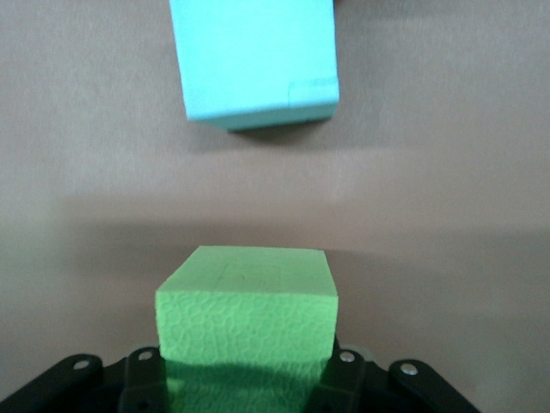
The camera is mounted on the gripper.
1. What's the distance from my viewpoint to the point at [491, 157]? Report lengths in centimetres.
17.7
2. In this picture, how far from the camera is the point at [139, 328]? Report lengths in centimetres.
22.0
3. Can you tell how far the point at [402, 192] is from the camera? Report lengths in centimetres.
18.5
